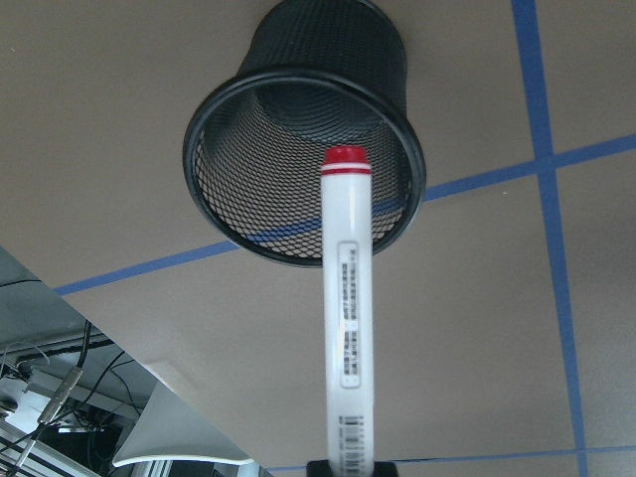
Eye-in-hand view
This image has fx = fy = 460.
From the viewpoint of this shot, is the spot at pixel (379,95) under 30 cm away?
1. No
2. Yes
2. Yes
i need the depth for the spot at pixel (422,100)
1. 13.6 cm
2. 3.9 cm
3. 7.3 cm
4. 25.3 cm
4. 25.3 cm
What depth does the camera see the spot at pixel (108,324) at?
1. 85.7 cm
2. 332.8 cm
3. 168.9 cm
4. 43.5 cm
4. 43.5 cm
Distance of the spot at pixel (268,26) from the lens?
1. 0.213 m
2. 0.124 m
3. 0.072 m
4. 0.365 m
1. 0.213 m
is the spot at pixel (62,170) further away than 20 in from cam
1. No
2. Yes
1. No
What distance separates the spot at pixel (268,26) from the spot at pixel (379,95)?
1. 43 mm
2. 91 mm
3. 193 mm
2. 91 mm
